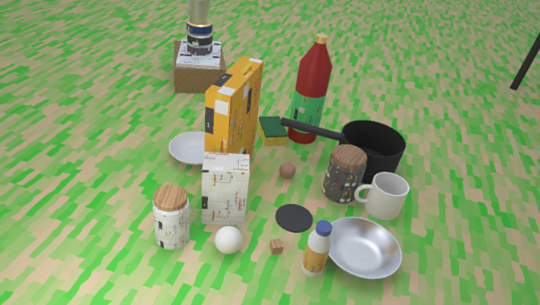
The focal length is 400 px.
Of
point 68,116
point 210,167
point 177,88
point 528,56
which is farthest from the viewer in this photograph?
point 528,56

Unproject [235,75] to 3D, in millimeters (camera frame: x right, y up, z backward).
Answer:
(-76, 165, -862)

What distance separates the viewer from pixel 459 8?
99.62 inches

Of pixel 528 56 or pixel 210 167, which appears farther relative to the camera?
pixel 528 56

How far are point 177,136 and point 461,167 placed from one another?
32.20 inches

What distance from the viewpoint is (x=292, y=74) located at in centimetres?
153.7

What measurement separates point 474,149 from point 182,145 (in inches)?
34.94

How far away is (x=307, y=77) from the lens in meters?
1.052

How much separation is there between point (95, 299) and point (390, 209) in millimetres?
654

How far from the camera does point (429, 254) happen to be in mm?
893

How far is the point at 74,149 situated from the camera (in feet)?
3.394

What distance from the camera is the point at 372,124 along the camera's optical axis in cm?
114.3

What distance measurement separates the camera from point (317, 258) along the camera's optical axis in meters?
0.770

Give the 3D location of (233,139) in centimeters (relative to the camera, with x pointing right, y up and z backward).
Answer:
(-8.2, 2.9, -88.5)

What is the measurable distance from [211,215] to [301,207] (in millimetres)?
222

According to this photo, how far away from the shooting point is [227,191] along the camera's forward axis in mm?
827

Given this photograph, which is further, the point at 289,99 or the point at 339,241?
the point at 289,99
